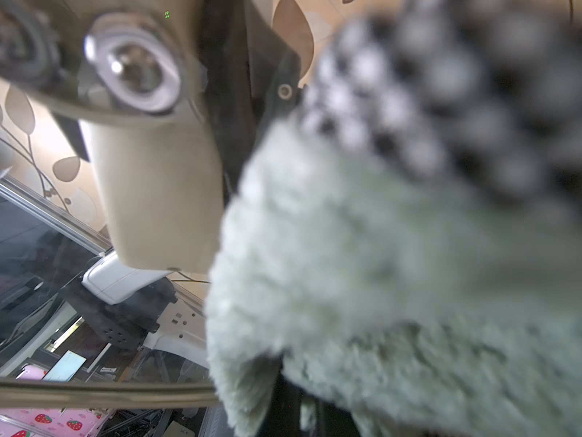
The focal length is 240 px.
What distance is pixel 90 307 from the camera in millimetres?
321

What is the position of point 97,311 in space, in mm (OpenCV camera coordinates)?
(-242, 109, 325)

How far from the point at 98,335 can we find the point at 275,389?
15.17 inches

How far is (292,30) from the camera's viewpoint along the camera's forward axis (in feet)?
1.81

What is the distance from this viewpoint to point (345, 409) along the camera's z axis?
6.3 cm

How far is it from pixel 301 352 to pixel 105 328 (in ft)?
1.23

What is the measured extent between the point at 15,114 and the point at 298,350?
0.90m

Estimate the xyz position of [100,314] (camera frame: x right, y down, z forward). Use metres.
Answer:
(-0.241, 0.113, 0.328)

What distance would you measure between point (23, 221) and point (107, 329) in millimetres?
643

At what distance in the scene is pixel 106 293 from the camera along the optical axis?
31.1cm

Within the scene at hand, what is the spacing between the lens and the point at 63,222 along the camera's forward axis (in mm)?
708

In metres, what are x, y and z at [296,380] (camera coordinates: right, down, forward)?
(0.002, 0.043, 0.071)

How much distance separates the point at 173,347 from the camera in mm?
402

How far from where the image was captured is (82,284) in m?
0.31

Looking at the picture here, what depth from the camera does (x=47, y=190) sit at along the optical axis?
0.69m

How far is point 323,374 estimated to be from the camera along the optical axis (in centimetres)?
7.6
